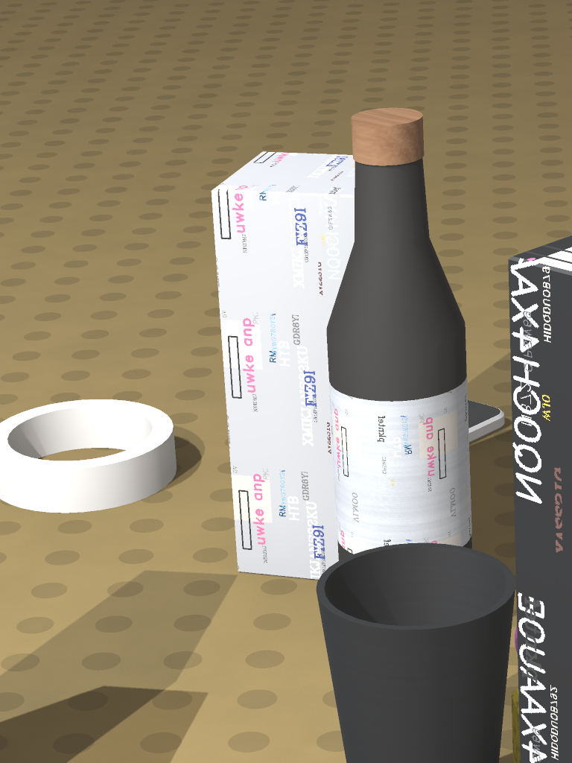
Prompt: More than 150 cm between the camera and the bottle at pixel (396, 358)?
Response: no

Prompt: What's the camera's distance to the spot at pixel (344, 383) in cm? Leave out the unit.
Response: 99.1

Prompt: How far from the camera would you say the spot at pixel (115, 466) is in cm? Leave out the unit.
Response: 117.6

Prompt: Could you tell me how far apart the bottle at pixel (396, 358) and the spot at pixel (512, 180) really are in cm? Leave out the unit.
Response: 75.5

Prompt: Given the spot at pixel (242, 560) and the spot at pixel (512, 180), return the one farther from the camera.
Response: spot at pixel (512, 180)

